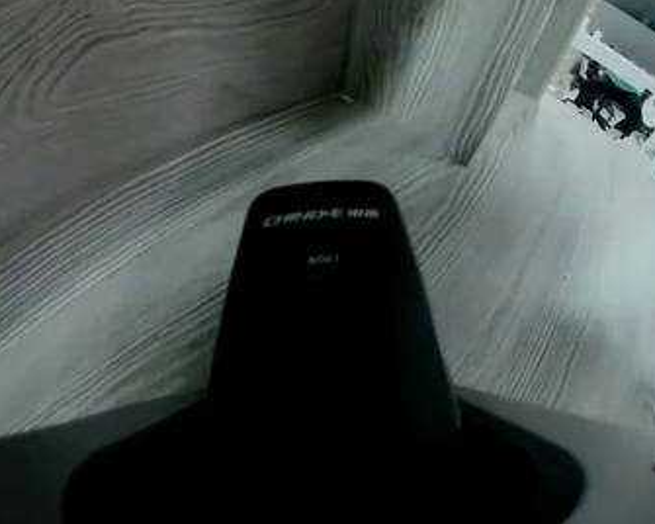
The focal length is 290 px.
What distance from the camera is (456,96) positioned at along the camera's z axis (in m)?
0.169

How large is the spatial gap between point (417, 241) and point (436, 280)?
0.98 inches

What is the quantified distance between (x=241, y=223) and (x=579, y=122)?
0.437 m

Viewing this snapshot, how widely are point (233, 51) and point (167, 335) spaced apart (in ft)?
0.538

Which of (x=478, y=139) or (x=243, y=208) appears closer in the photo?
(x=243, y=208)

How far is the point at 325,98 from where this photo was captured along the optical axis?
0.225 m

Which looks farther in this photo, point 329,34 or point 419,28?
point 329,34

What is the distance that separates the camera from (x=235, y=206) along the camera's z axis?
0.157 m

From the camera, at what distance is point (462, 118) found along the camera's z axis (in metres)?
0.175

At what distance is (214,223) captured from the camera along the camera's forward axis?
14.9cm

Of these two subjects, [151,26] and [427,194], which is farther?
[427,194]

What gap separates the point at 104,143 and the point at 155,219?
5.5 cm

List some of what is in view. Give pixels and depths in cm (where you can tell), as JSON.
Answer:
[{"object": "black telephone handset", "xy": [323, 313], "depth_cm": 9.7}, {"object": "grey wood-grain table", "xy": [67, 0]}]

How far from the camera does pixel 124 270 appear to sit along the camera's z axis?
0.421 feet

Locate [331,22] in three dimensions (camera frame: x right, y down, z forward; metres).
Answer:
(0.002, -0.174, 0.176)

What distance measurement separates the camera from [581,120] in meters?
0.298

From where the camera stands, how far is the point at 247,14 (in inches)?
5.47

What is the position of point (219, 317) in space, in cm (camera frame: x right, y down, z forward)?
(-4.7, 2.4, 12.4)
